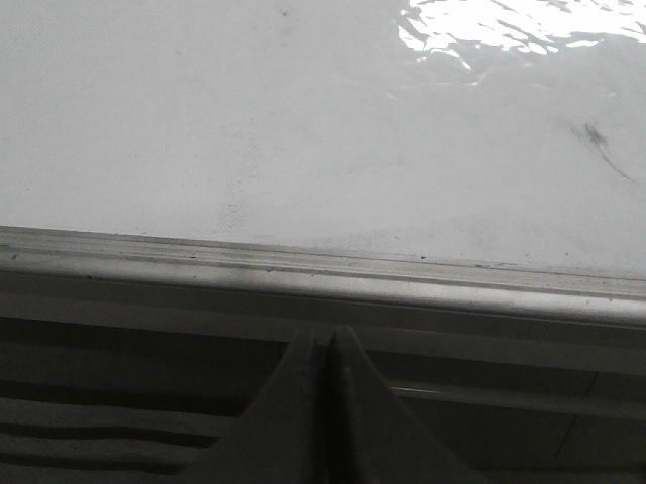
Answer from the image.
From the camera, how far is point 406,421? Depth: 3.0 inches.
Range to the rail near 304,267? Roughly 8.0 inches from the viewpoint.
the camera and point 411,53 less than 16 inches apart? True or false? true
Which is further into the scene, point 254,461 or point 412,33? point 412,33
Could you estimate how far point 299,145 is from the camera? 8.2 inches.
